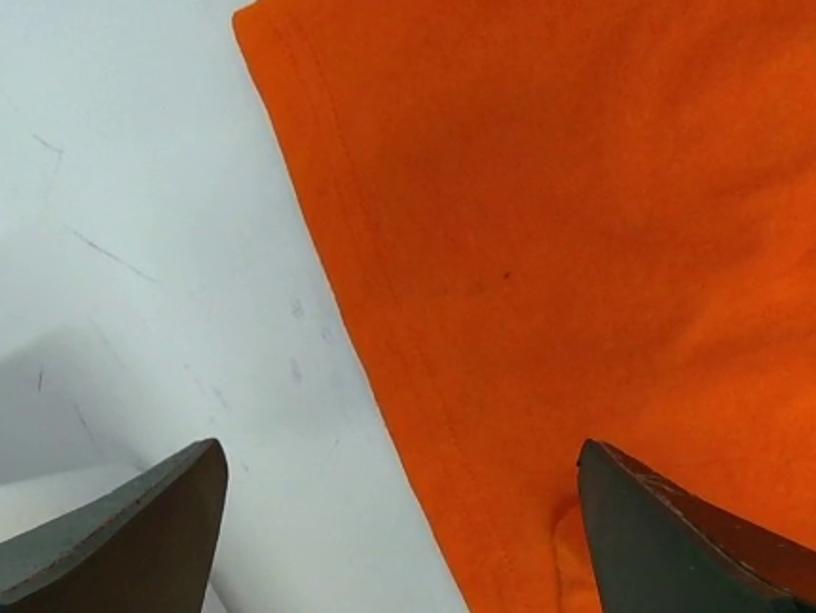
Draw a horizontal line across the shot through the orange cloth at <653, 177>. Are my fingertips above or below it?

below

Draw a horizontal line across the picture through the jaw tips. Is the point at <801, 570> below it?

yes

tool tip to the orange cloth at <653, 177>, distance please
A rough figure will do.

9 cm

